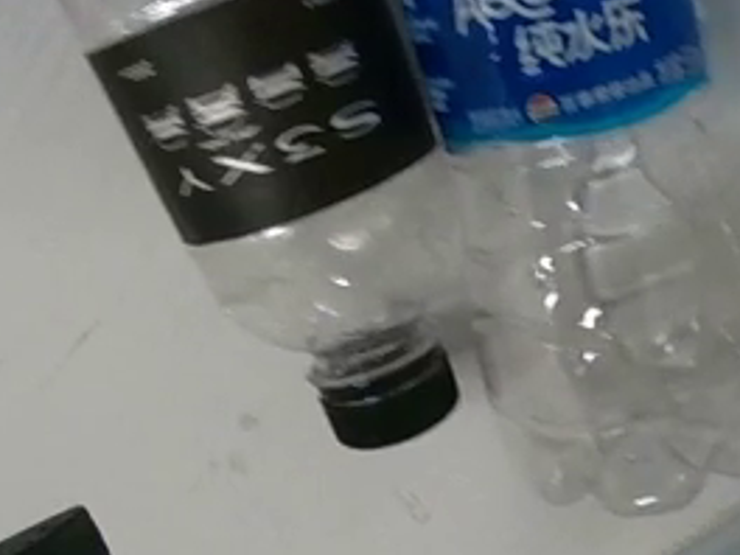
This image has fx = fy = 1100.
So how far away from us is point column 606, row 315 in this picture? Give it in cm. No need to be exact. 27 centimetres.
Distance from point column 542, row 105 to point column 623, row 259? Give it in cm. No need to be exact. 8 centimetres.
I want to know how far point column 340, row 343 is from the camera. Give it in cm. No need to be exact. 25 centimetres.
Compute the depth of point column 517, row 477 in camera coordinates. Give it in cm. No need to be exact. 30 centimetres.
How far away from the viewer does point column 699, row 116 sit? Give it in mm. 249 millimetres.
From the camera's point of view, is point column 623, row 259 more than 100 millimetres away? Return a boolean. True
